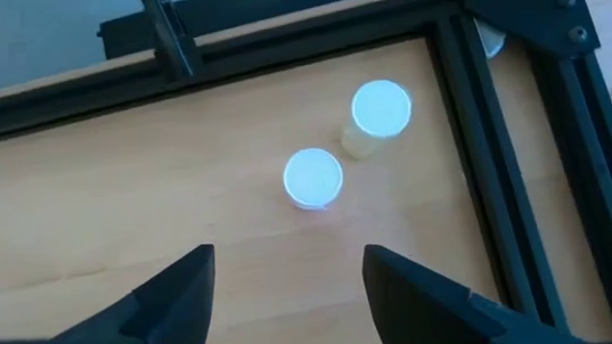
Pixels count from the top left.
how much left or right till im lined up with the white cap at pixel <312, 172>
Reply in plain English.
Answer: In the left-right direction, the white cap at pixel <312, 172> is displaced from the claw by 0.5 in right.
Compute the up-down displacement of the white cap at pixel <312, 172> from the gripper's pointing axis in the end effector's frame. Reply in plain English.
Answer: In the end effector frame, the vertical misalignment between the approach axis and the white cap at pixel <312, 172> is 0.3 in up.
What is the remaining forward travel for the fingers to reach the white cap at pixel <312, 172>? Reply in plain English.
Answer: The gripper's remaining advance to be level with the white cap at pixel <312, 172> is 2.5 in.
